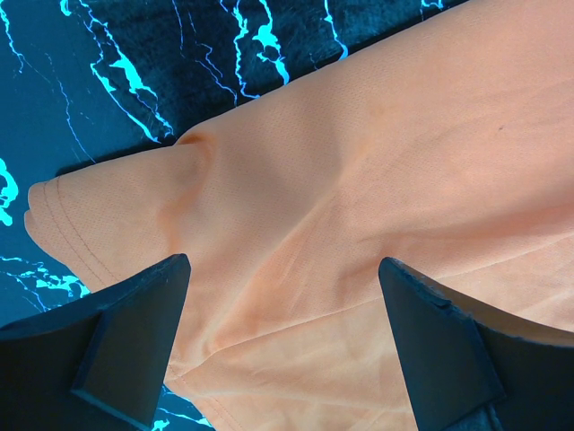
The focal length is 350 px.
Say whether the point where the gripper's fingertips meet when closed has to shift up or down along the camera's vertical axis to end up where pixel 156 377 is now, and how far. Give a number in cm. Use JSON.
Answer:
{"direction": "down", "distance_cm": 3.3}

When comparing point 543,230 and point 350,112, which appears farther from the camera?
point 543,230

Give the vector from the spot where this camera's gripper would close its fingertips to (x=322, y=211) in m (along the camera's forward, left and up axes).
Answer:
(0.048, -0.021, 0.023)

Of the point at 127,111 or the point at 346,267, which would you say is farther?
the point at 346,267

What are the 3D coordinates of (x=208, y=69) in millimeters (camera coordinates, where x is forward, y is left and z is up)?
(162, 37, 69)

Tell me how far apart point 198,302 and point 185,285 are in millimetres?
73

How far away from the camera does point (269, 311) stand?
226mm

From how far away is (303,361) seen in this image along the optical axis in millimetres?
250

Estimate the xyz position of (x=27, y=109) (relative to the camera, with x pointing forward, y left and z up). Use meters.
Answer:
(0.165, 0.125, 0.052)

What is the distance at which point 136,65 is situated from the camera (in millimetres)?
160

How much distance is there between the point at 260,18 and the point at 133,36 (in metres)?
0.057

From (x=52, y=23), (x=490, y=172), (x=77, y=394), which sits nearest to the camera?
(x=77, y=394)

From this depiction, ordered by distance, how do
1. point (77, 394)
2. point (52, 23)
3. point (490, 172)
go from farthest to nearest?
point (490, 172) > point (52, 23) > point (77, 394)

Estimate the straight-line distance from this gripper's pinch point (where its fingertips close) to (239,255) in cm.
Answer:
6.2

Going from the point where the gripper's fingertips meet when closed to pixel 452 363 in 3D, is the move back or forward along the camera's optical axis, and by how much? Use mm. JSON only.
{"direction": "back", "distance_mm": 63}

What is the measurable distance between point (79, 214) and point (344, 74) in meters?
0.144

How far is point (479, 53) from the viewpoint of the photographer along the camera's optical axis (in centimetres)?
16.1

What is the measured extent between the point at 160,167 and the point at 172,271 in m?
0.068

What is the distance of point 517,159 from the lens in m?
0.188

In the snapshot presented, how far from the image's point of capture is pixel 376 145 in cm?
18.1

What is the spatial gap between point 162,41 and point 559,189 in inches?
8.81

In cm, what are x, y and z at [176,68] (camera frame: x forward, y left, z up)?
(16.1, 5.2, 7.0)

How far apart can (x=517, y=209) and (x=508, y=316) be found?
0.143 metres

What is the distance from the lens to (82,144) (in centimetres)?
17.4

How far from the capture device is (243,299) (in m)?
0.221

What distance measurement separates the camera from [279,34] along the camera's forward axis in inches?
6.19
